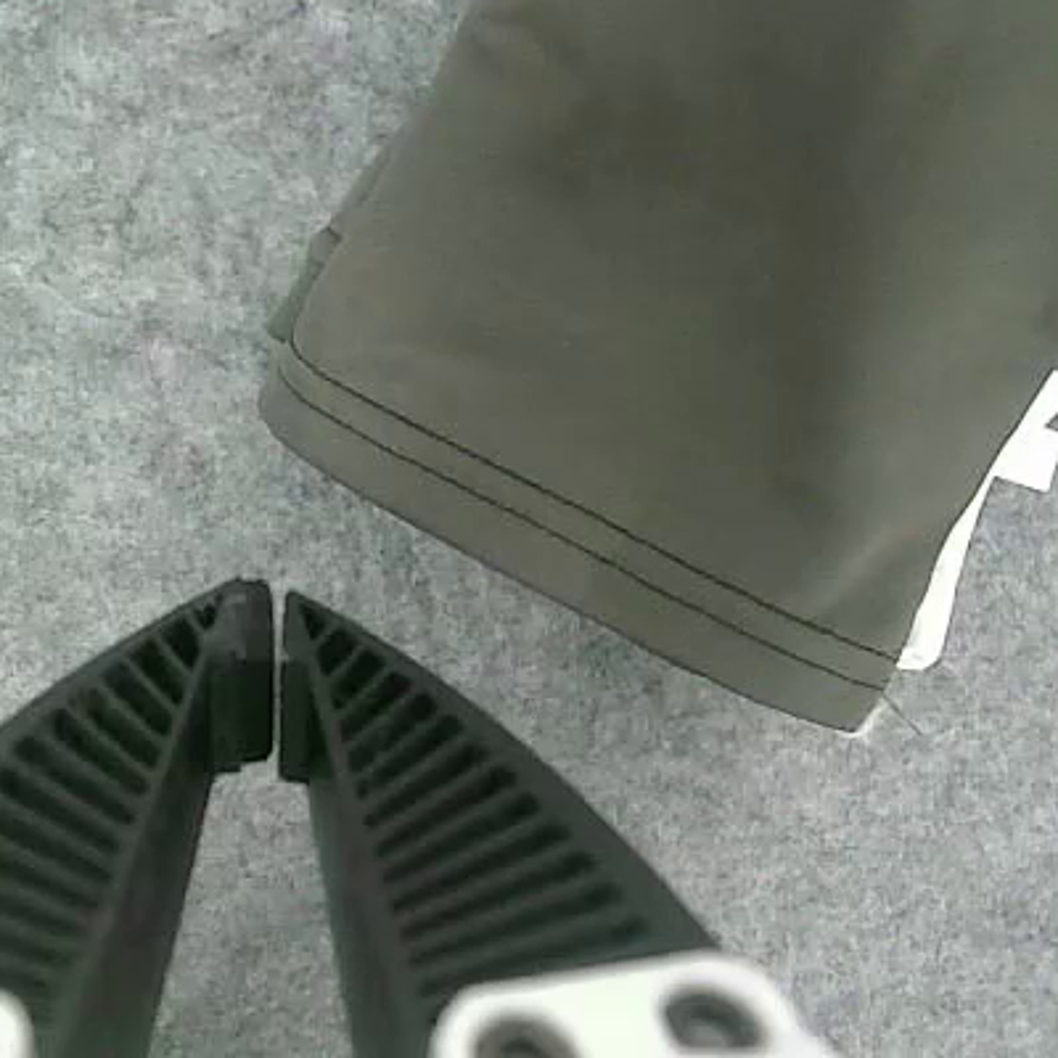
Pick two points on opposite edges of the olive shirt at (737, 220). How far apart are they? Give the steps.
Physical span ≈ 13.5 cm
Endpoints: (451, 49), (1032, 397)
Span in the image = sqrt((1032 - 451)^2 + (397 - 49)^2) = 677 px
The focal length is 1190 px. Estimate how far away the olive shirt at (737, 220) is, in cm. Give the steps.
Distance = focal length * physical span / span in the image = 1190 * 13.5 / 677 = 23.7 cm
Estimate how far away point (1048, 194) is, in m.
0.234
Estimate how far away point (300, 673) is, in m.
0.121
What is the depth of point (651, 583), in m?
0.242
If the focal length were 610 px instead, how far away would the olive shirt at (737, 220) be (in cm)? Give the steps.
Distance = focal length * physical span / span in the image = 610 * 13.5 / 677 = 12.2 cm
